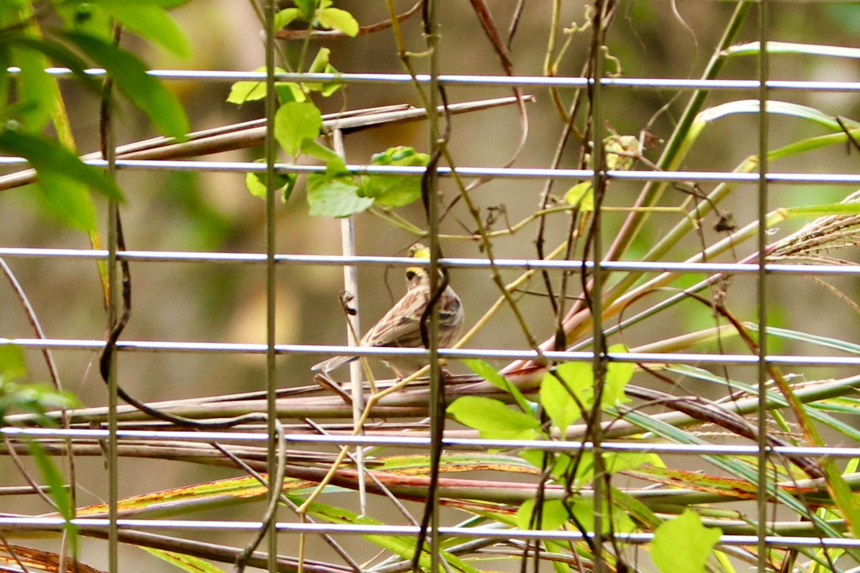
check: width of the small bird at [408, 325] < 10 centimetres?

Yep

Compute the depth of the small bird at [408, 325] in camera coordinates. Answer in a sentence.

The z-distance from the camera to the small bird at [408, 325] is 114.8 centimetres.

